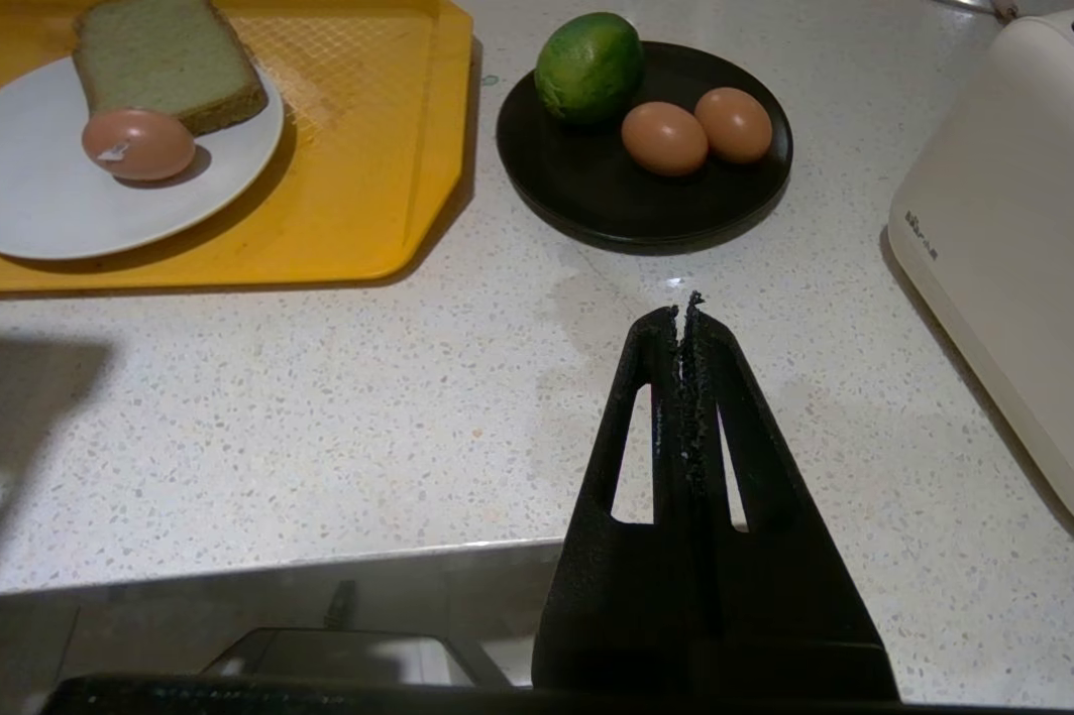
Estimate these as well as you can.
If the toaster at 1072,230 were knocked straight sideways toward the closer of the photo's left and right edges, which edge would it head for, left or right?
right
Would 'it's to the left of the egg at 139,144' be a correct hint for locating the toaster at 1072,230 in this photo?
no
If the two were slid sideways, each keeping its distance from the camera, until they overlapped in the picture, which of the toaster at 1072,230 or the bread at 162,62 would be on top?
the toaster
